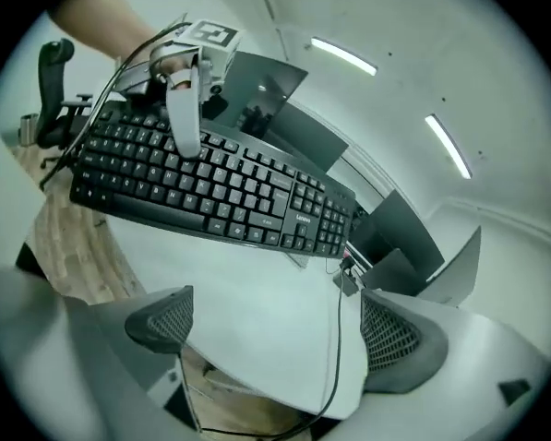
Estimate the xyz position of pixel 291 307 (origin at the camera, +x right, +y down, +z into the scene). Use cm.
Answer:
(3.3, 17.9, 25.8)

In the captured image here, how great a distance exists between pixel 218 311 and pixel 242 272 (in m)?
0.09

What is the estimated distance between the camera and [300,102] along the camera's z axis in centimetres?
262.4

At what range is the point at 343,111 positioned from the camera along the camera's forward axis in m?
2.36

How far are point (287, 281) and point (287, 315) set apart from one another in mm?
84

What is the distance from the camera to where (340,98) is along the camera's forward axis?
2.28m

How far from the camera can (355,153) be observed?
260.7cm

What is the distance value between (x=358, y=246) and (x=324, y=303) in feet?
1.76

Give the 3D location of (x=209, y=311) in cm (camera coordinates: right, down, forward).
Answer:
(-9.2, 12.7, 16.3)

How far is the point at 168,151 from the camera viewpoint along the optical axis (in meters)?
0.12

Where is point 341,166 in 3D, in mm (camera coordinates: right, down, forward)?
(1525, -1257, 2960)

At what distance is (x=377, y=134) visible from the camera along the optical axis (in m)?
2.26

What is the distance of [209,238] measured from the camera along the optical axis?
0.15m

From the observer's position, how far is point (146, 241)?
0.551 feet

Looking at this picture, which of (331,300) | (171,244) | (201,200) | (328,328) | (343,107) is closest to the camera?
(201,200)

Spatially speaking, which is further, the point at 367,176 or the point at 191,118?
the point at 367,176

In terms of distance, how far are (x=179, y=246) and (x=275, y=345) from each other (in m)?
0.23

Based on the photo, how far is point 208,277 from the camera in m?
0.20

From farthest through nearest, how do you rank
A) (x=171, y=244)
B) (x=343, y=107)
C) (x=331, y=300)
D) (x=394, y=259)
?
(x=343, y=107)
(x=394, y=259)
(x=331, y=300)
(x=171, y=244)

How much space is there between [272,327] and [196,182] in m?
0.25

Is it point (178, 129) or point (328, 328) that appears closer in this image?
point (178, 129)
